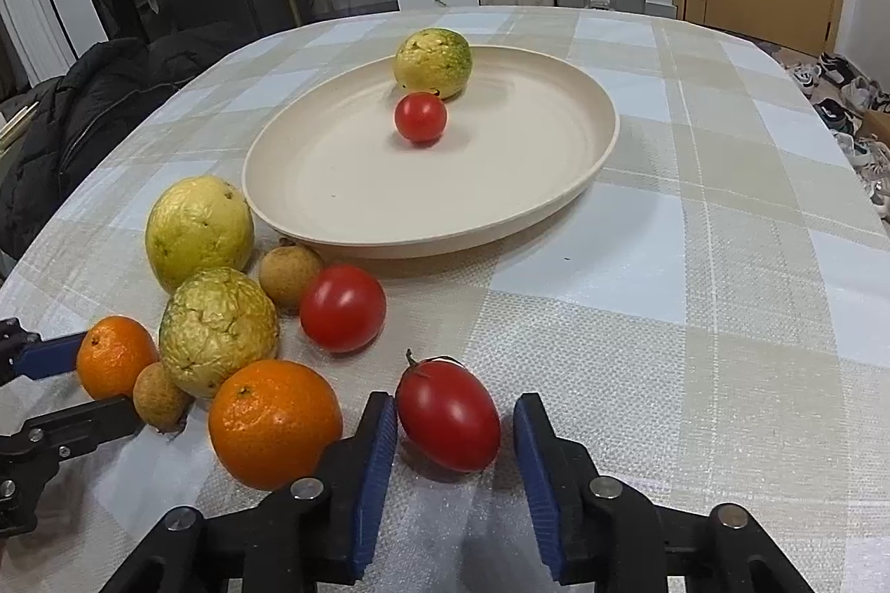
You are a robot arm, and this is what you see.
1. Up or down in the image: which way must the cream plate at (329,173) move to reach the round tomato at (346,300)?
down
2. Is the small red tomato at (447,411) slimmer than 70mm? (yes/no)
yes
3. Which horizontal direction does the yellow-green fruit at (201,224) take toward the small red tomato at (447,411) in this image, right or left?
right
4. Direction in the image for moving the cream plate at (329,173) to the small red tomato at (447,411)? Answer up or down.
down
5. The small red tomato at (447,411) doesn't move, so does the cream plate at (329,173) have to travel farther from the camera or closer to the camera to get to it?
closer
